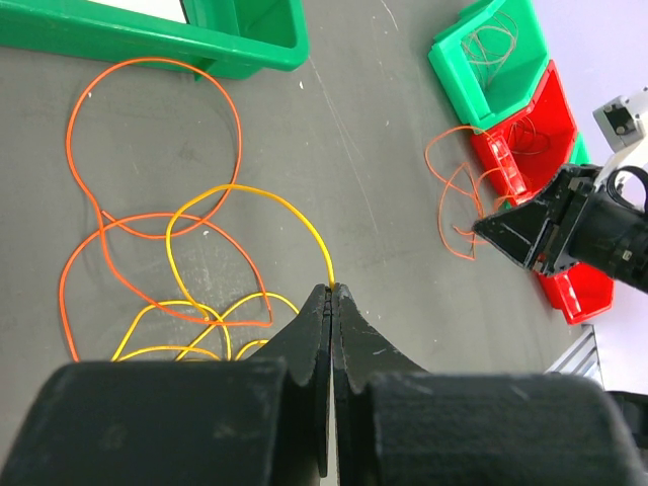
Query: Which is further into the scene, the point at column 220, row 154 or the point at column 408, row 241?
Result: point at column 408, row 241
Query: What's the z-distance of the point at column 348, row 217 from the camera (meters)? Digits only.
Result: 0.363
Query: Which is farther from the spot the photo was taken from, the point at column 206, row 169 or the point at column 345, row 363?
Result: point at column 206, row 169
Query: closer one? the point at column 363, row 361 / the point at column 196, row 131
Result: point at column 363, row 361
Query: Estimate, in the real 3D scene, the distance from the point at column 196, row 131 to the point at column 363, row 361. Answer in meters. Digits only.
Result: 0.242
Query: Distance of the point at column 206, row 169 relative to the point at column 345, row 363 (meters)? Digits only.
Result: 0.232
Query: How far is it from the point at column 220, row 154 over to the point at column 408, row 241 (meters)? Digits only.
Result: 0.219
